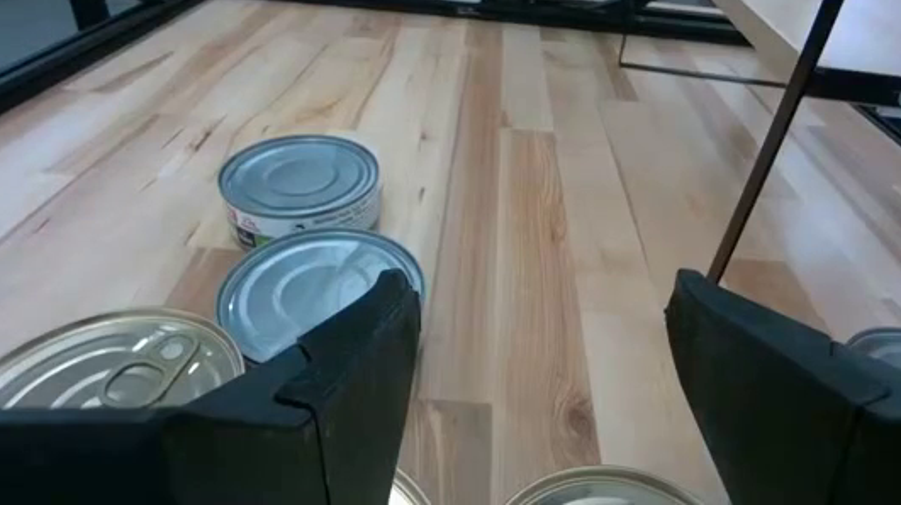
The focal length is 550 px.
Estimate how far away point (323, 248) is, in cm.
31.9
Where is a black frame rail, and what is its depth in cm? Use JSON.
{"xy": [864, 88], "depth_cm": 25.6}
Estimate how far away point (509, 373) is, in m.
0.33
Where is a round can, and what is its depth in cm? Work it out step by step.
Location: (299, 183)
Edge pixels: (224, 199), (377, 174)
Span in the image = √((377 - 224)² + (199 - 174)²) = 155 px
Actual span ≈ 10.2 cm
Distance from the camera = focal length · actual span / span in the image = 550 · 10.2 / 155 = 36.2 cm
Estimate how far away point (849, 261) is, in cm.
45.1
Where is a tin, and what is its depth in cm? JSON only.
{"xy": [309, 273], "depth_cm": 30.2}
